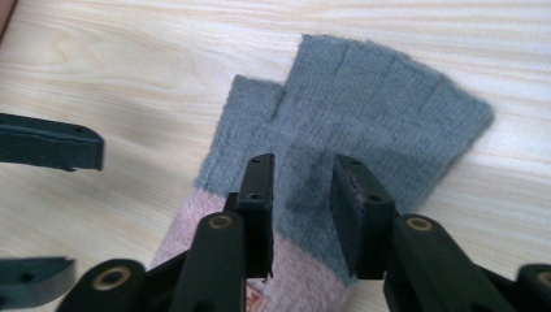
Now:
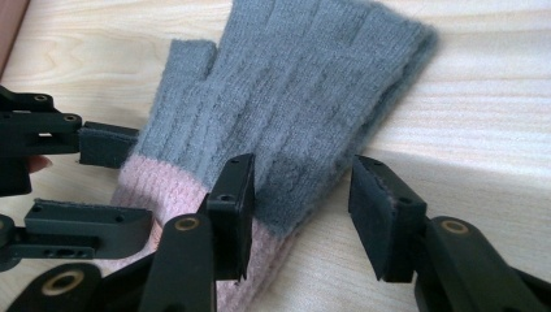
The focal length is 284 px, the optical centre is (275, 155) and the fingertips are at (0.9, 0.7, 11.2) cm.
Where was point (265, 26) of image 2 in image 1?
[334, 78]
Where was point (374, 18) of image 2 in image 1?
[443, 92]
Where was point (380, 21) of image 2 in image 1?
[448, 95]
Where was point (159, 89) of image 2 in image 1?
[220, 123]
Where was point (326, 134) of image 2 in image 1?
[397, 196]
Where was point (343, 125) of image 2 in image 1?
[413, 190]
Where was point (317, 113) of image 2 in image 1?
[389, 175]
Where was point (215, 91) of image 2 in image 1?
[285, 137]
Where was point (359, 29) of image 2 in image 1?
[427, 98]
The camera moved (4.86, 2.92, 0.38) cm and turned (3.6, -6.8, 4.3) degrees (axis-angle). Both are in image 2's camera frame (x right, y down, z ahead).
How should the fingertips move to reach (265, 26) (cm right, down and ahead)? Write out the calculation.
Same point in image 1: (334, 78)
Lens distortion: small
Without the rotation = (334, 78) rotated by (-3.6, 6.8, -4.3) degrees = (364, 89)
Disparity in x = 364 - 265 = 99 px
Pixels from centre = 364 - 275 = 89 px
Depth = (focal length * move right - pixels from centre * move ahead) / disparity = (284 * 4.86 - 89 * 0.38) / 99 = (1380.24 - 33.82) / 99 = 1346.42 / 99 = 13.6 cm
Right of the camera = (x - centre x) * depth / focal length = (265 - 275) * 13.6 / 284 = -0.5 cm
Down from the camera = (y - centre y) * depth / focal length = (26 - 155) * 13.6 / 284 = -6.2 cm
From the fingertips = (right, down, depth) - fingertips = (-0.5, -6.2, 13.6) - (0.9, 0.7, 11.2) = (-1.4, -6.9, 2.4) cm
Between the fingers? no
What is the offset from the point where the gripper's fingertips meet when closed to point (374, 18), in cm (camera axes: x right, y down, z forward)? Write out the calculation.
Same point in image 1: (443, 92)
Lens distortion: small
Without the rotation = (443, 92) rotated by (-3.6, 6.8, -4.3) degrees = (484, 92)
Disparity in x = 484 - 374 = 110 px
Pixels from centre = 484 - 275 = 209 px
Depth = (focal length * move right - pixels from centre * move ahead) / disparity = (284 * 4.86 - 209 * 0.38) / 110 = (1380.24 - 79.42) / 110 = 1300.82 / 110 = 11.8 cm
Right of the camera = (x - centre x) * depth / focal length = (374 - 275) * 11.8 / 284 = 4.1 cm
Down from the camera = (y - centre y) * depth / focal length = (18 - 155) * 11.8 / 284 = -5.7 cm
From the fingertips = (right, down, depth) - fingertips = (4.1, -5.7, 11.8) - (0.9, 0.7, 11.2) = (3.2, -6.4, 0.6) cm
Between the fingers? no
